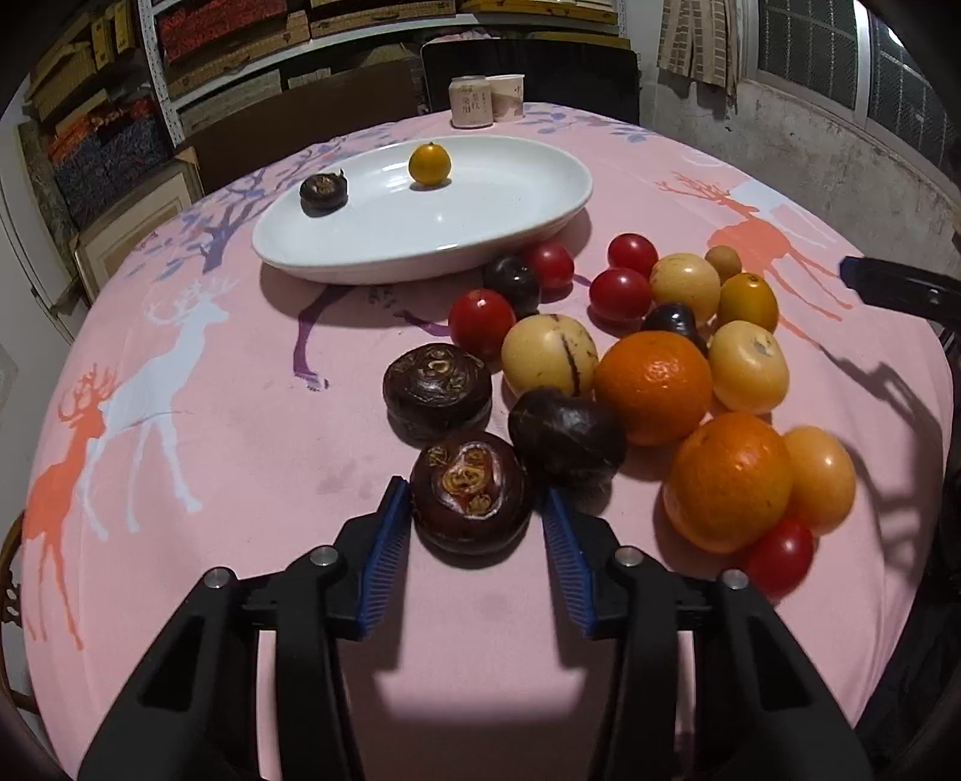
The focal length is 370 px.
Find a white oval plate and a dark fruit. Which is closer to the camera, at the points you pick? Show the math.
White oval plate: at (509, 193), depth ~ 26.9 cm
Dark fruit: at (569, 440), depth ~ 10.3 cm
Compare the depths: 10.3 < 26.9
Answer: dark fruit
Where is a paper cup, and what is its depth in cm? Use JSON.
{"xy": [505, 88], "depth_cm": 43.9}
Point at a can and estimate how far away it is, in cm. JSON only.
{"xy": [472, 109], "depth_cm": 44.5}
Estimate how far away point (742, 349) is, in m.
0.124
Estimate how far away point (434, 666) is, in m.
0.092
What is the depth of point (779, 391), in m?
0.117
